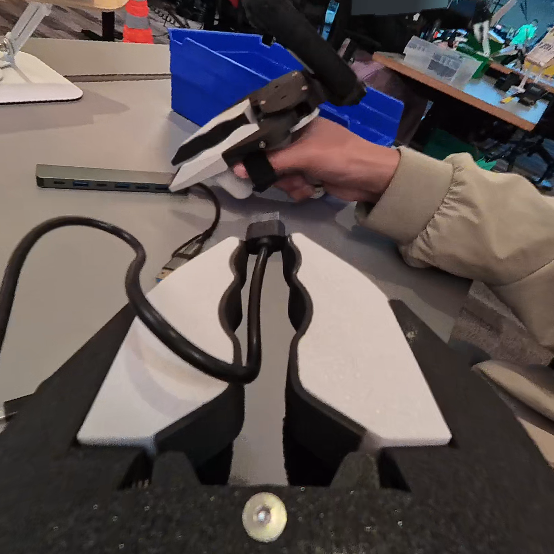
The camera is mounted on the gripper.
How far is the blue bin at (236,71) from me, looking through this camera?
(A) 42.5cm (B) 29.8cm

(A) 42.5cm

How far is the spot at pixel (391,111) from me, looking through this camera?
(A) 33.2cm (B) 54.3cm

(B) 54.3cm

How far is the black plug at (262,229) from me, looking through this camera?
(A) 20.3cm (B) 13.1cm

(B) 13.1cm

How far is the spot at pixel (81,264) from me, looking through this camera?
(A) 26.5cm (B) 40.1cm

(A) 26.5cm

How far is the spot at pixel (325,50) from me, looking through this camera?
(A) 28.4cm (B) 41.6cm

(A) 28.4cm

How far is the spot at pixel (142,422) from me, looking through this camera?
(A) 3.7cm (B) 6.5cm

(B) 6.5cm

